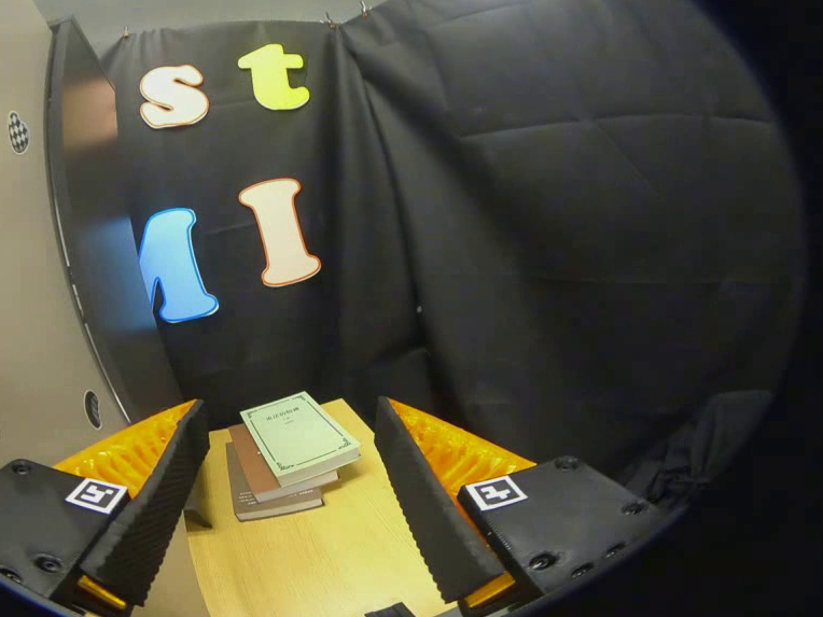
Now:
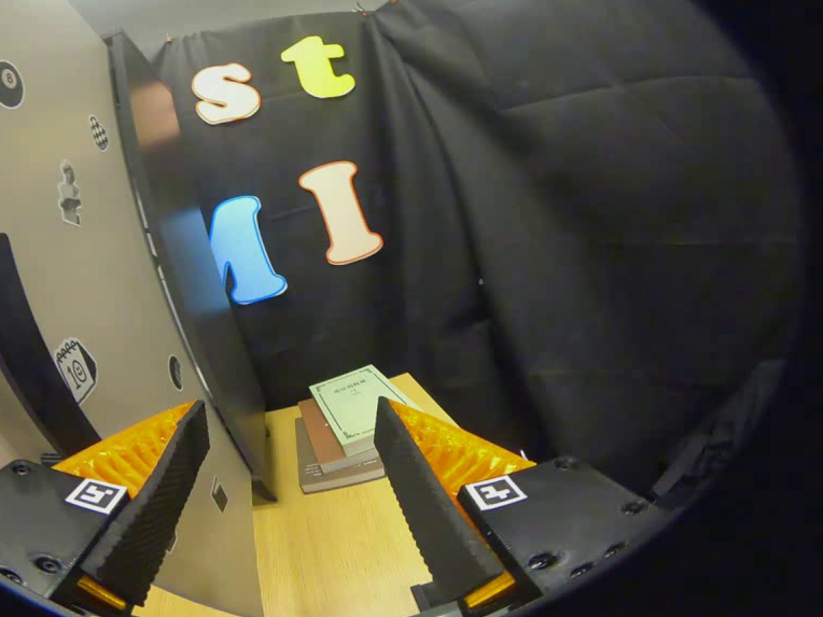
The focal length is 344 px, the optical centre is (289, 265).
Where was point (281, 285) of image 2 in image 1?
[213, 305]
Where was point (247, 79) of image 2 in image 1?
[198, 83]
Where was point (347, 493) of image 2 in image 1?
[285, 521]
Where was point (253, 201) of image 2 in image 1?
[189, 215]
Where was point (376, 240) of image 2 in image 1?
[314, 263]
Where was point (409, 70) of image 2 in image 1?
[368, 88]
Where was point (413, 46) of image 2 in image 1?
[375, 63]
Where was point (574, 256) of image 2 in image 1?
[521, 288]
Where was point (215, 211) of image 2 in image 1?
[147, 223]
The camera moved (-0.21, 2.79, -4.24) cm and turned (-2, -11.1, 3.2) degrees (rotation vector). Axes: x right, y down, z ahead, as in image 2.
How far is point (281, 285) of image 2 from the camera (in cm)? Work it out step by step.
In image 1: (213, 305)
Lens distortion: small
With the camera's turn undone = (213, 305) rotated by (2, 11.1, -3.2) degrees = (283, 294)
Disparity in y = 294 - 285 = 9 px, too small to triangulate
Depth ≈ 89.3 cm
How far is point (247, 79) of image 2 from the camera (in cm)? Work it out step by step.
In image 1: (198, 83)
Lens distortion: too large to triangulate
Depth ≈ 85.9 cm
